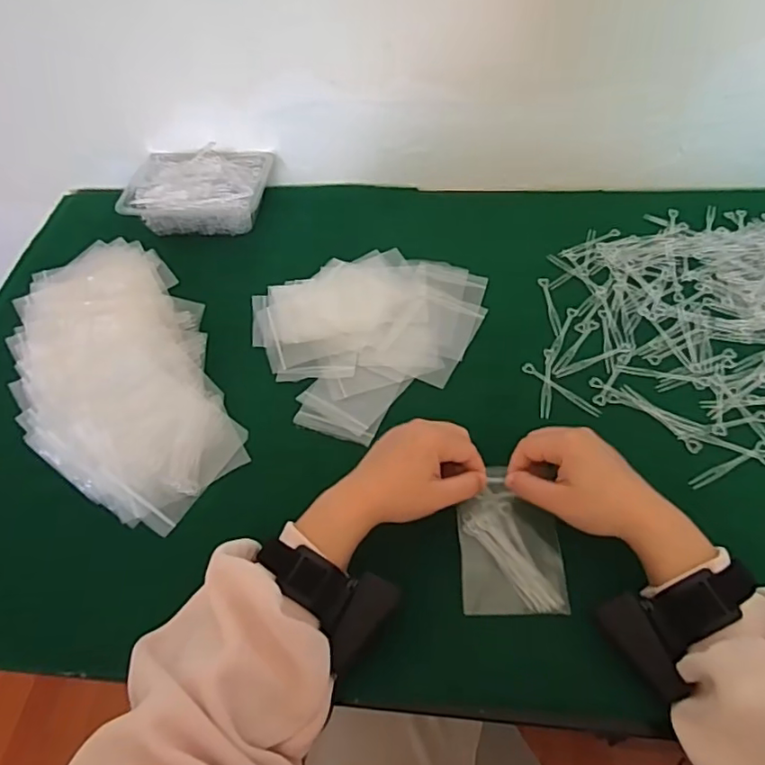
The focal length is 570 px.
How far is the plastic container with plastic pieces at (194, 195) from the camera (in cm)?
74.9
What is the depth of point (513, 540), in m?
0.455
